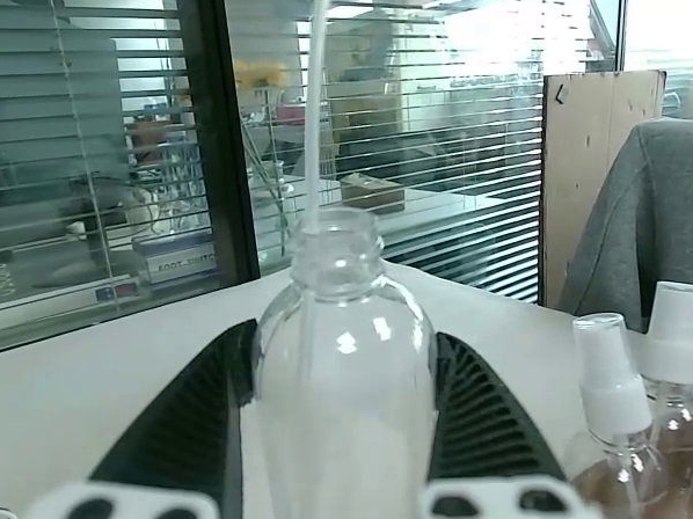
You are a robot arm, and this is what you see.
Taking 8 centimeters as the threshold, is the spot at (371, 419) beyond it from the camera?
yes
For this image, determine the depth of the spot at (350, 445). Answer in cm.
12.2 centimeters
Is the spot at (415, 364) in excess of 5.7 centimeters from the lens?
yes
